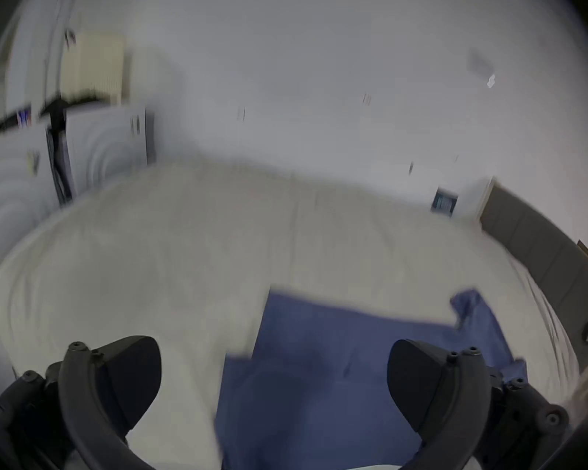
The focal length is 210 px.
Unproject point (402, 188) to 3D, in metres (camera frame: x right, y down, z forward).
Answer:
(0.633, -0.266, 1.106)

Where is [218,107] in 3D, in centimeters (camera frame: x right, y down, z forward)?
(-41.2, -72.0, 98.7)

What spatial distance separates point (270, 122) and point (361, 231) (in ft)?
2.54

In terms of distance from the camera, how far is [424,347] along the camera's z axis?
0.218 ft

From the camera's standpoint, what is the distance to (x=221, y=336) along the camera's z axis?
0.917 feet

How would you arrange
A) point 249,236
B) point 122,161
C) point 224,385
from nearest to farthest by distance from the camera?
point 224,385
point 249,236
point 122,161

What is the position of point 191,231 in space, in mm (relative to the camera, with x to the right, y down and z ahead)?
(-250, -9, 473)

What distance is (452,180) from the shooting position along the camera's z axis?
1.03m

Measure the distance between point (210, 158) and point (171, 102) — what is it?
18.64 inches

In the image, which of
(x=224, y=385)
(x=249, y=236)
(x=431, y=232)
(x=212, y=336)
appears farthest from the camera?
(x=431, y=232)

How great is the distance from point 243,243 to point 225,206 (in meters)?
0.19

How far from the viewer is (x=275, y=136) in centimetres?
104.8

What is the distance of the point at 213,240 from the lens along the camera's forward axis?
1.513ft

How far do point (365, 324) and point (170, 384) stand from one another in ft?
1.07

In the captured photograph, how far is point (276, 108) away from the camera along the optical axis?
0.97m

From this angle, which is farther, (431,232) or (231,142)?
(231,142)

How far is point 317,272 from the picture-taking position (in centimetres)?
43.8

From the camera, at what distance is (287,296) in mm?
370

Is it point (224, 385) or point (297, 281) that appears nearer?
point (224, 385)

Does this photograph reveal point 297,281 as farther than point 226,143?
No

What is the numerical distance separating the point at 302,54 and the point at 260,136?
0.51 meters

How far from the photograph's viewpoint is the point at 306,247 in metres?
0.51

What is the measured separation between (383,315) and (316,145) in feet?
3.05
